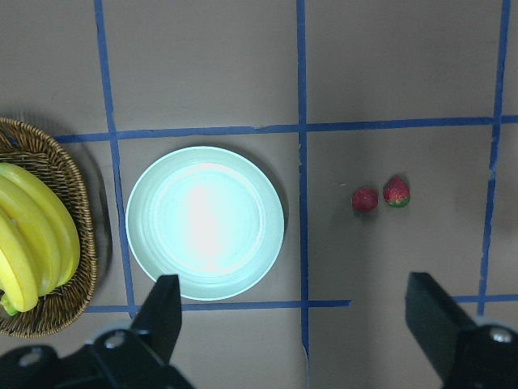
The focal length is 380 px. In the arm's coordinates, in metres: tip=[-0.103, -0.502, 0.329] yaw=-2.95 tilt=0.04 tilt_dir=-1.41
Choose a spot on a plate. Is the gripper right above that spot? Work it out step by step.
Plate: at (205, 218)
Spot straight below the gripper: (280, 181)
Error right in the picture: about -0.096 m
Error up in the picture: about -0.047 m
Picture right, in the arm's axes = (cos(yaw), sin(yaw)) = (cos(-2.95), sin(-2.95)) = (-0.982, -0.190)
Picture up, in the arm's axes = (-sin(yaw), cos(yaw)) = (0.190, -0.982)
Move = error right * picture right + error up * picture up = -0.096 * (-0.982, -0.190) + (-0.047) * (0.190, -0.982) = (0.085, 0.064) m
Goal = tip + move = (-0.103, -0.502) + (0.085, 0.064) = (-0.018, -0.438) m
Distance to move = sqrt(0.085^2 + 0.064^2) = 0.106 m
Lined up (within 0.02 m)? 0.106 >= 0.02, so no
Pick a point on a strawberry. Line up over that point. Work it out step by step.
Strawberry: at (396, 192)
Spot straight below the gripper: (280, 181)
Error right in the picture: about 0.140 m
Error up in the picture: about -0.012 m
Picture right, in the arm's axes = (cos(yaw), sin(yaw)) = (cos(-2.95), sin(-2.95)) = (-0.982, -0.190)
Picture up, in the arm's axes = (-sin(yaw), cos(yaw)) = (0.190, -0.982)
Move = error right * picture right + error up * picture up = 0.140 * (-0.982, -0.190) + (-0.012) * (0.190, -0.982) = (-0.140, -0.015) m
Goal = tip + move = (-0.103, -0.502) + (-0.140, -0.015) = (-0.243, -0.517) m
Distance to move = sqrt((-0.140)^2 + (-0.015)^2) = 0.141 m
Already lined up (within 0.02 m)? 0.141 >= 0.02, so no
